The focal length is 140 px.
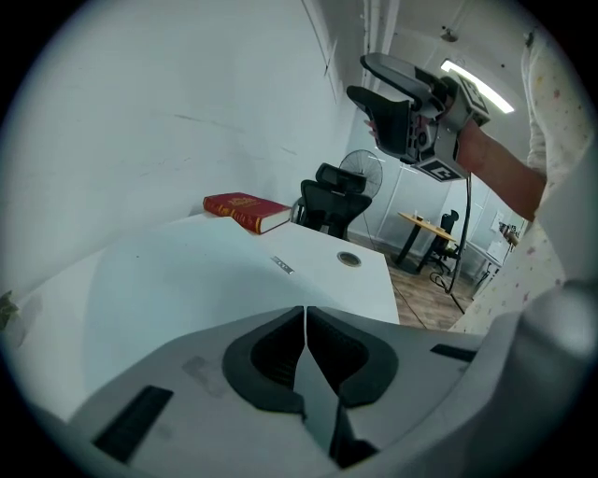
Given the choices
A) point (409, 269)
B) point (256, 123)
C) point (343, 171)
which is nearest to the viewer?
point (256, 123)

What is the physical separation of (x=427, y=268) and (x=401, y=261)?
705 millimetres

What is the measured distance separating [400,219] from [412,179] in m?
0.799

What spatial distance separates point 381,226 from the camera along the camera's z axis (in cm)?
258.9

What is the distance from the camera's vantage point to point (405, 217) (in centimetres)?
167.8

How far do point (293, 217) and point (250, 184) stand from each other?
0.898 meters

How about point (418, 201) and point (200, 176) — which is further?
point (418, 201)

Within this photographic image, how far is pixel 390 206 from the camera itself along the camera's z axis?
94.63 inches

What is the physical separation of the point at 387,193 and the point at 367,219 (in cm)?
63.5

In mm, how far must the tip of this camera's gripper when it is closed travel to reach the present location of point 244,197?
514

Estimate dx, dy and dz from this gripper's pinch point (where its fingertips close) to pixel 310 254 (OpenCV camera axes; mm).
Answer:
(16, -12, 227)

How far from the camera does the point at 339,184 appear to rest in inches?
32.66

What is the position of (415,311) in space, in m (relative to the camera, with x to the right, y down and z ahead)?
(1.255, 0.815, 1.184)

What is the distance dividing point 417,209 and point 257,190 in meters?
2.881

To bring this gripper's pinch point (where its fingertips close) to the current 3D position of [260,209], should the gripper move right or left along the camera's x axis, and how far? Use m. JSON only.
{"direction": "left", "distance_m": 0.132}

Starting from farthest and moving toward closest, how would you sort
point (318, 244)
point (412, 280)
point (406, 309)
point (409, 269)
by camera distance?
point (409, 269) → point (412, 280) → point (406, 309) → point (318, 244)

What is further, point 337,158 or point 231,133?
point 337,158

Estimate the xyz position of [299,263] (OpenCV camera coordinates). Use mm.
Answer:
(-2, 57, 296)

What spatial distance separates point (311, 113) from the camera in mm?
1072

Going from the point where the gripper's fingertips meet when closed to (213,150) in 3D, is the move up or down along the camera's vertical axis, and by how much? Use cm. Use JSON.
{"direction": "up", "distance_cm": 37.4}

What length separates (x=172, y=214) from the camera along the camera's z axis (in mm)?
359

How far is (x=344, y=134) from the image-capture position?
2.229 metres

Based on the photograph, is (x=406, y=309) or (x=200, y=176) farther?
(x=406, y=309)

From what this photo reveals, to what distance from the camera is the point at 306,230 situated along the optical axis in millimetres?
470

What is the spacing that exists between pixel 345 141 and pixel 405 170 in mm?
1246

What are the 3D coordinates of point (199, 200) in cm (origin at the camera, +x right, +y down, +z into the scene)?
(-37.3, -13.7, 44.7)

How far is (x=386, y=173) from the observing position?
7.390ft
